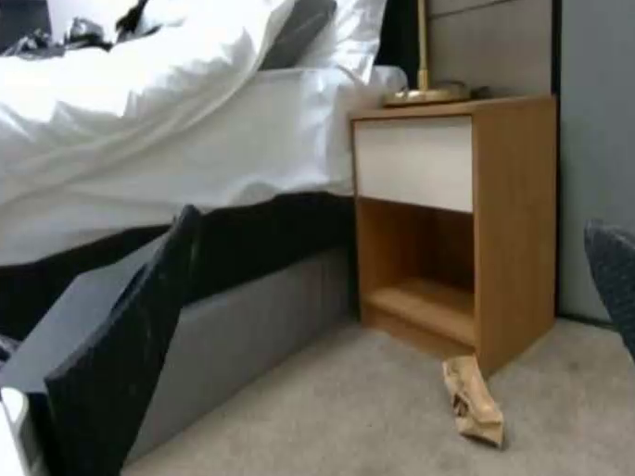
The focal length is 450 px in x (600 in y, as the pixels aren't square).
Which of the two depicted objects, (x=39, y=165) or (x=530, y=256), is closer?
(x=39, y=165)

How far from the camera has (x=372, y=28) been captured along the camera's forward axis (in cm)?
118.5

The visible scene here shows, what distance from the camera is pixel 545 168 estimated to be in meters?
0.981

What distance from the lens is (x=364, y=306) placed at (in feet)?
4.010

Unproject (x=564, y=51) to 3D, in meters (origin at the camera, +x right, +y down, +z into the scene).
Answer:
(0.570, -0.324, 0.993)

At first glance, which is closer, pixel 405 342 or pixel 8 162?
pixel 8 162

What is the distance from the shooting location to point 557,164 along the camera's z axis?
1.049m

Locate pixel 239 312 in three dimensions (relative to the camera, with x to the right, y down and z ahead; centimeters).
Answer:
(-16.4, 12.1, 99.0)

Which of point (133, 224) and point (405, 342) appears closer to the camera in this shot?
point (133, 224)

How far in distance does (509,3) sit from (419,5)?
22.6cm

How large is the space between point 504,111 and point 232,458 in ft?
2.336

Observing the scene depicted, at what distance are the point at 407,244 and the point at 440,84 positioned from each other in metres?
0.345

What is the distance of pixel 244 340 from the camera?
3.295ft

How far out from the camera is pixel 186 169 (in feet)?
2.821

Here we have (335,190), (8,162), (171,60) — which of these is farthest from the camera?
(335,190)

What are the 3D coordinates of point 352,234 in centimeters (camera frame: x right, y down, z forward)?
(9.9, -0.6, 124.1)

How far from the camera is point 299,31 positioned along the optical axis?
109.6 cm

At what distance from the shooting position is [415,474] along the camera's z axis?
71.5 cm

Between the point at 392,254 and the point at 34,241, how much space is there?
0.827 m

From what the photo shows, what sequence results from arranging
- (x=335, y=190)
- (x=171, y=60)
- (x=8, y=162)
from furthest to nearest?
(x=335, y=190) → (x=171, y=60) → (x=8, y=162)

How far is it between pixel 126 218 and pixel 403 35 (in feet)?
2.736

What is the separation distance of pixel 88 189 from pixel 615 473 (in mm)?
891

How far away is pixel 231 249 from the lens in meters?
0.972
